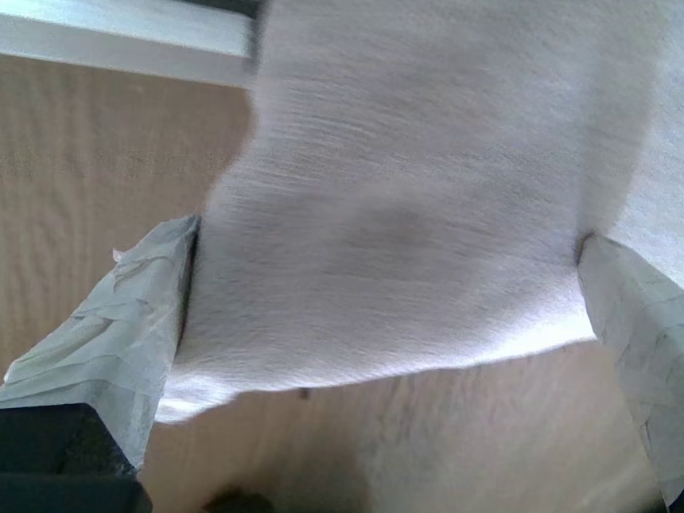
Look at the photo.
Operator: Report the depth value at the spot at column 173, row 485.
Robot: Depth: 411 millimeters.
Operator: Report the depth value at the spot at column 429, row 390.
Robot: Depth: 562 millimeters.
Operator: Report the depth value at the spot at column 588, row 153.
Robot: Depth: 130 millimeters.
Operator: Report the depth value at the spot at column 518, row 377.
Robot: Depth: 666 millimeters.
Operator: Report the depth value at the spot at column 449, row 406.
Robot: Depth: 604 millimeters.
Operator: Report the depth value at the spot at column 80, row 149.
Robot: Depth: 268 millimeters.
